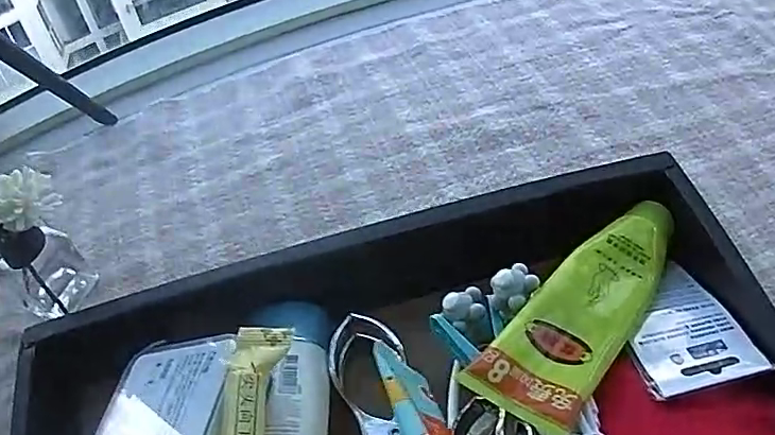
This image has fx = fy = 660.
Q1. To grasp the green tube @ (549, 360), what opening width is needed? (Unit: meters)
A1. 0.041 m

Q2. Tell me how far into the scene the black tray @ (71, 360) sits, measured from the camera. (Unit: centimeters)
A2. 29.9 cm

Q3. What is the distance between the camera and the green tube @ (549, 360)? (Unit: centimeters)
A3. 23.9 cm

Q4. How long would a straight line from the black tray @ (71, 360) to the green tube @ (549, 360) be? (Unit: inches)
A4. 9.3 in

